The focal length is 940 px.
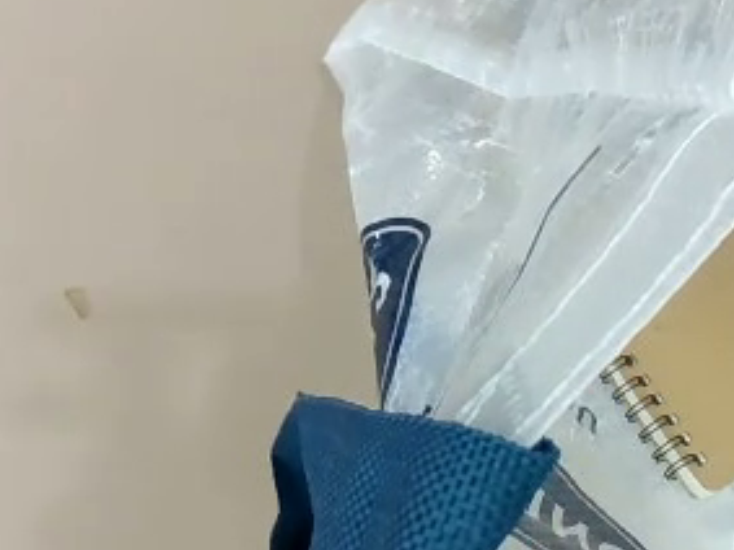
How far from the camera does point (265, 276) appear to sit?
0.352m

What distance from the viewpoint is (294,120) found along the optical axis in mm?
355

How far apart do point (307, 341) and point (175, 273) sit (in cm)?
5.7

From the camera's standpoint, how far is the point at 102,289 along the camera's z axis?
35.1 centimetres

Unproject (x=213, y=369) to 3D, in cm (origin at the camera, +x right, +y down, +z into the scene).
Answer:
(-5.8, 3.5, 35.0)

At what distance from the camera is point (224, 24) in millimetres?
356

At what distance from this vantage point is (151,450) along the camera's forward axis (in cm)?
34.9

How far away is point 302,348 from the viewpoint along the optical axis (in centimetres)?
35.1

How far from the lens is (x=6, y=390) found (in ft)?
1.146

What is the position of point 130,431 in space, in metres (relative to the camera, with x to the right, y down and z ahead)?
(-0.091, 0.059, 0.349)

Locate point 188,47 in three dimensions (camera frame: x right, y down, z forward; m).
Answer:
(-0.069, -0.089, 0.355)

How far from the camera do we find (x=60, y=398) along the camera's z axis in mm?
349

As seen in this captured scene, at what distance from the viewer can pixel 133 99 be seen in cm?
35.4
